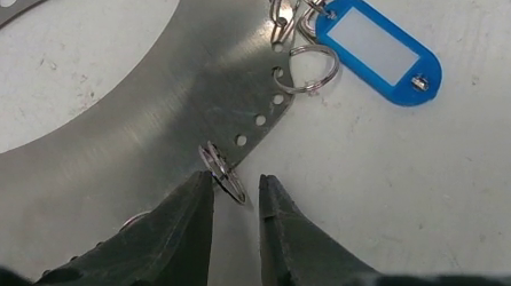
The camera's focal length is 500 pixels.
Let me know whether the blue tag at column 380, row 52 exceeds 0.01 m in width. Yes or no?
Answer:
yes
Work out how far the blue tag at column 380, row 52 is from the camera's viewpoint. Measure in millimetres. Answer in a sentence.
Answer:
The blue tag at column 380, row 52 is at a depth of 171 mm.
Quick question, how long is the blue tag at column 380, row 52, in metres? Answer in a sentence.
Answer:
Taking its longest dimension, the blue tag at column 380, row 52 measures about 0.044 m.
